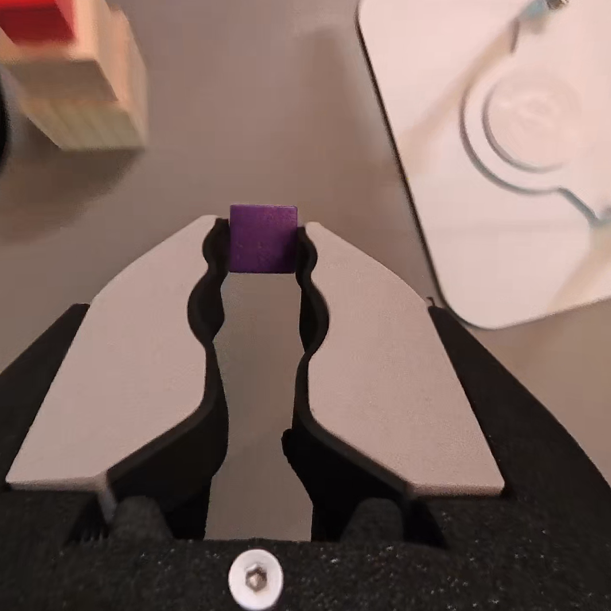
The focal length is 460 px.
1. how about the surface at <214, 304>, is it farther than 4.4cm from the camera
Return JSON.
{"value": true}
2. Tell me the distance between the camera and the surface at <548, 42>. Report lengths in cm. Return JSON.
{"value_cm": 29.0}
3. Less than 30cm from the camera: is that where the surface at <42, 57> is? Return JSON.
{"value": true}
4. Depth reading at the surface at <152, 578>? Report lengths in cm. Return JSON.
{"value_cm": 5.1}
